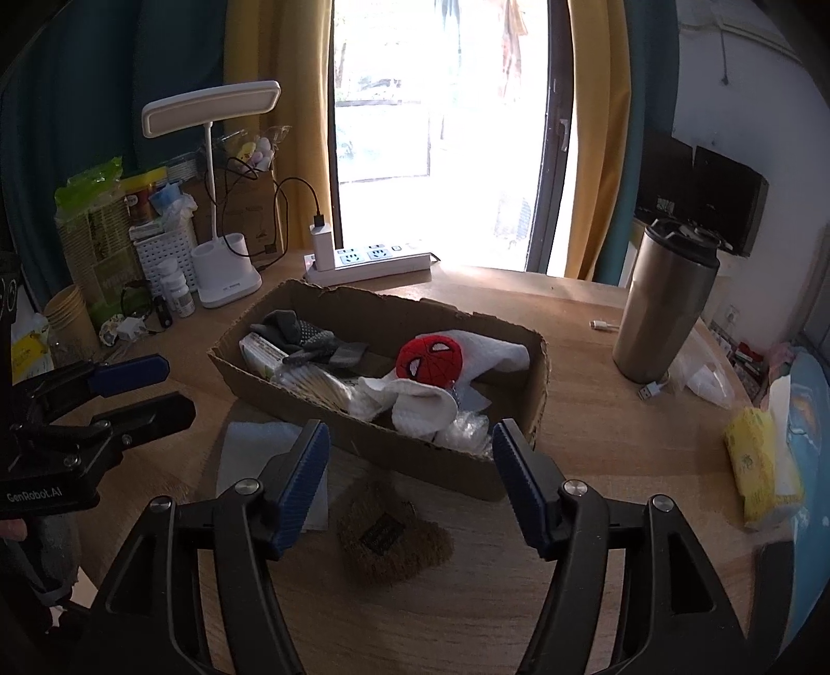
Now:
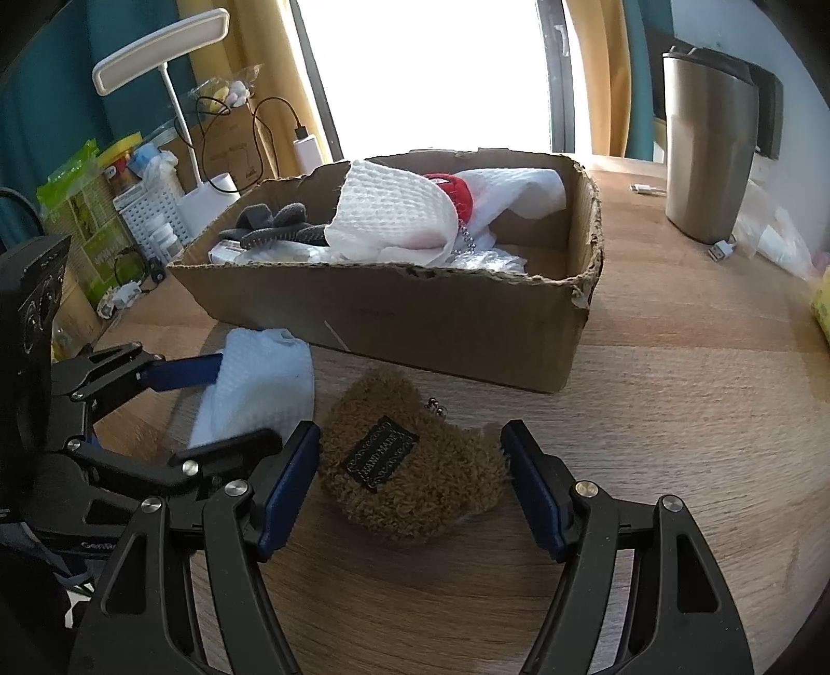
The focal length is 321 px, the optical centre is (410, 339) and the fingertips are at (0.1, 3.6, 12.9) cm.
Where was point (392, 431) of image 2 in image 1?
[390, 522]
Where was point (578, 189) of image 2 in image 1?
[538, 364]
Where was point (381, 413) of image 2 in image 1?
[382, 511]
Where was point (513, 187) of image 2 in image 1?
[493, 359]
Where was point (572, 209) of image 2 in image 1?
[531, 374]
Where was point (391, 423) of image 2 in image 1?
[389, 517]
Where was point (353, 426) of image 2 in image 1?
[366, 517]
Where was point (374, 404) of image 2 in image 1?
[378, 506]
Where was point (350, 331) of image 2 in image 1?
[365, 449]
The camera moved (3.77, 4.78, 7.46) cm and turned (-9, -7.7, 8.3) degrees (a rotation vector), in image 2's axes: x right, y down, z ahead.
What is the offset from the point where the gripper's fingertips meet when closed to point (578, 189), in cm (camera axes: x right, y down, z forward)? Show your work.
In image 1: (538, 364)
Lens distortion: too large to triangulate
Depth ~ 14.6 cm
Right of the camera ~ 9.3 cm
Down from the camera ~ -8.3 cm
Offset = (right, down, depth) - fingertips = (9.3, -8.3, 14.6) - (0.1, 3.6, 12.9) = (9.2, -11.9, 1.7) cm
Is that point where the fingertips would close? no
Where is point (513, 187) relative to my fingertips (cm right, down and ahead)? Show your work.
In image 1: (493, 359)
Lens distortion: too large to triangulate
Depth ~ 15.1 cm
Right of the camera ~ 5.5 cm
Down from the camera ~ -8.2 cm
Offset = (right, down, depth) - fingertips = (5.5, -8.2, 15.1) - (0.1, 3.6, 12.9) = (5.4, -11.8, 2.2) cm
Is that point where the fingertips would close? no
